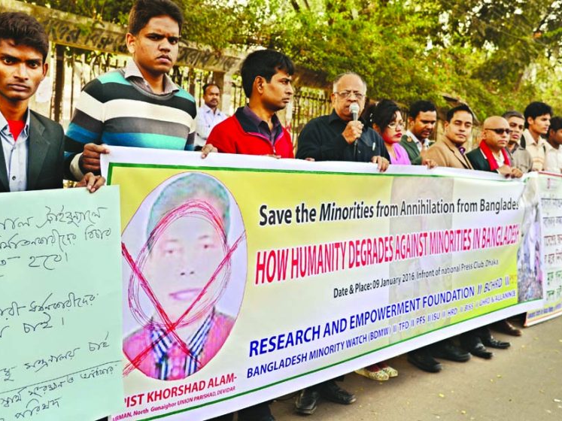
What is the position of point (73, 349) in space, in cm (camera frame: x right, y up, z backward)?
(-79, -53, -238)

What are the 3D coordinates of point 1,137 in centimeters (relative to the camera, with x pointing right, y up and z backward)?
(-107, 28, -241)

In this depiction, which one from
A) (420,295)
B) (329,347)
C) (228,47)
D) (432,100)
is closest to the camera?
(329,347)

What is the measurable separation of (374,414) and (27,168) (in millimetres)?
2386

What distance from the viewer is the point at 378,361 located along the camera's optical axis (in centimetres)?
404

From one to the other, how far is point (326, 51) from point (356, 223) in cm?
755

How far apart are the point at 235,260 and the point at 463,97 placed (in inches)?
521

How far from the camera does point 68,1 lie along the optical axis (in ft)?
24.9

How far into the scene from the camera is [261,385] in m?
3.28

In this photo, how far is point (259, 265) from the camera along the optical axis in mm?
3233

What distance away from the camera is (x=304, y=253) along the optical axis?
3468mm

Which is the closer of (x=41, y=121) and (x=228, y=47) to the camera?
(x=41, y=121)

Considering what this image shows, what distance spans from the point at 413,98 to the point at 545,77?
7.36 m

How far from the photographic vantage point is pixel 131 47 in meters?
3.18

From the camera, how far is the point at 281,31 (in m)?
10.3

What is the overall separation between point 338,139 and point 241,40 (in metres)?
6.13

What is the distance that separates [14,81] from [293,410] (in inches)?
94.0

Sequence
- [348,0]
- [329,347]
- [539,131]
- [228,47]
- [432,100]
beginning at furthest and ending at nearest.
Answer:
[432,100], [348,0], [228,47], [539,131], [329,347]

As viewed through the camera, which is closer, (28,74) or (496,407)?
(28,74)

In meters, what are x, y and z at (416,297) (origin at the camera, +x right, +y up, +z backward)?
(0.94, -0.60, -4.34)

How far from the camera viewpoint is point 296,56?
35.5 feet

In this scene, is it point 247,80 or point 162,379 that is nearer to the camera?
point 162,379

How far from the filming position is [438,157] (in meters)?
4.99
